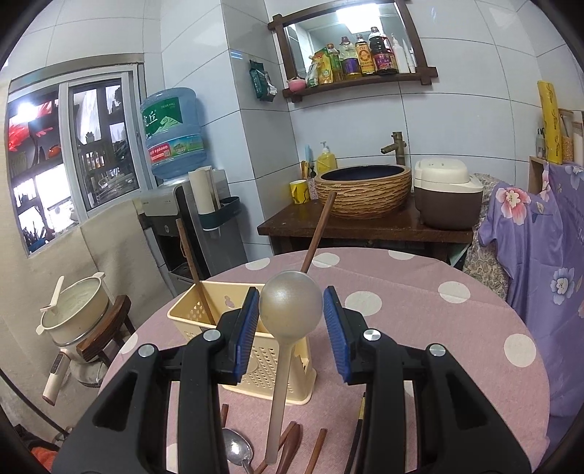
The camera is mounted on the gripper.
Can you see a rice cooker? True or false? true
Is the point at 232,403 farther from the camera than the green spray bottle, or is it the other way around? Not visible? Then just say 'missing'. missing
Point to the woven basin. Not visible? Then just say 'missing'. 362,191
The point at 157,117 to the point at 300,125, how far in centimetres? 71.6 centimeters
